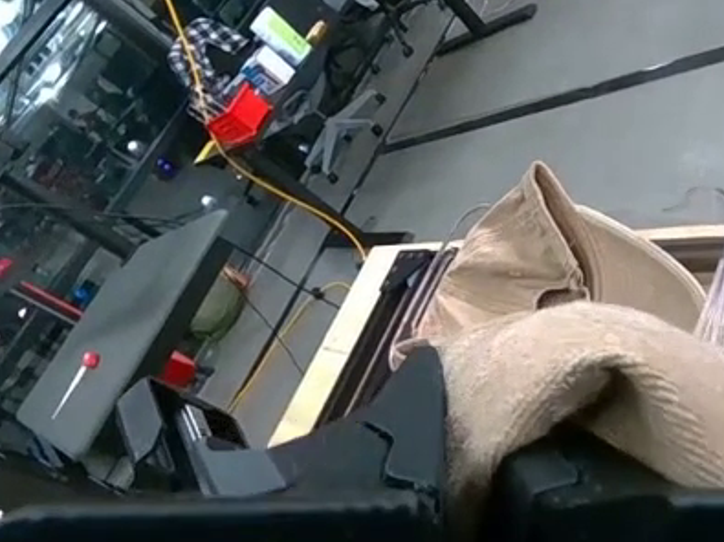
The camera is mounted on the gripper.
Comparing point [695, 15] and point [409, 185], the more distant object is point [409, 185].
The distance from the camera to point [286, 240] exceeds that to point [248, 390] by 2.4 ft.
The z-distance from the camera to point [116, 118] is 12.1 ft.
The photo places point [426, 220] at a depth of 8.3 ft.
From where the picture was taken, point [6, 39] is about 11.2 ft away.
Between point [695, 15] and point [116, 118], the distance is 10.3 ft.
